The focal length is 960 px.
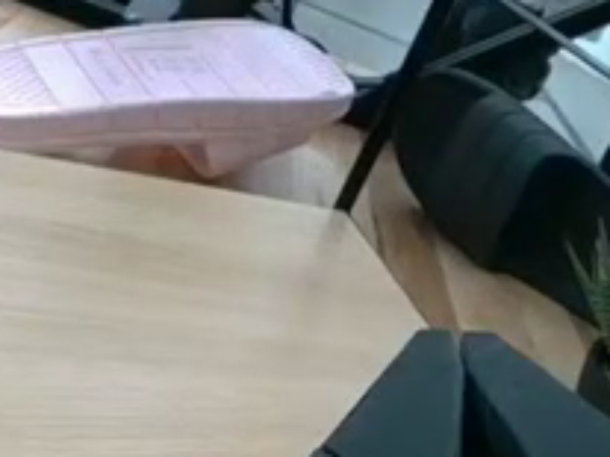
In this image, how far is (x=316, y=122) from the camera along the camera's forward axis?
579 mm

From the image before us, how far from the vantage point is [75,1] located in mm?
734

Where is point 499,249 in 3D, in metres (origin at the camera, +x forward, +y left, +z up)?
(0.604, -0.125, -0.013)

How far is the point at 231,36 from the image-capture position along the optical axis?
1.952 feet

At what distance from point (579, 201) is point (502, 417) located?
529 millimetres

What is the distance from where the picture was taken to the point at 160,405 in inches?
11.82

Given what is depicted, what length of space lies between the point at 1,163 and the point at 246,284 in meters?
0.111

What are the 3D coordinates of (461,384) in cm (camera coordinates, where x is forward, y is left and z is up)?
(8.9, -1.5, -1.5)

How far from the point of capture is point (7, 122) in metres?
0.484

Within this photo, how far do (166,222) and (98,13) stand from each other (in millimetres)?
382

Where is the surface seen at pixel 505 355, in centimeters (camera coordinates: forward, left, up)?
(9.7, -2.1, -1.3)

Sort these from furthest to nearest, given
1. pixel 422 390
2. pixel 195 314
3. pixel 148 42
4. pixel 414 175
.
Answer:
pixel 414 175
pixel 148 42
pixel 195 314
pixel 422 390

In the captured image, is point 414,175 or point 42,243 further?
point 414,175

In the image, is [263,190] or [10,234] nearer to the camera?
[10,234]

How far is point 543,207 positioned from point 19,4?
1.352 feet

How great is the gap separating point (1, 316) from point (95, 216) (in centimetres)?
8.3

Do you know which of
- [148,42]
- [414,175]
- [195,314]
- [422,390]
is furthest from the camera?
[414,175]

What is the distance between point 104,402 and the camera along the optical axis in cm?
29.3

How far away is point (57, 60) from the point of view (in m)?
0.528

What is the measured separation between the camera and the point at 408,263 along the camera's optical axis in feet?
1.890

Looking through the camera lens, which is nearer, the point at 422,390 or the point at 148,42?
the point at 422,390

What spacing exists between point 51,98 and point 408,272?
0.731ft

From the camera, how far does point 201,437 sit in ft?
0.958
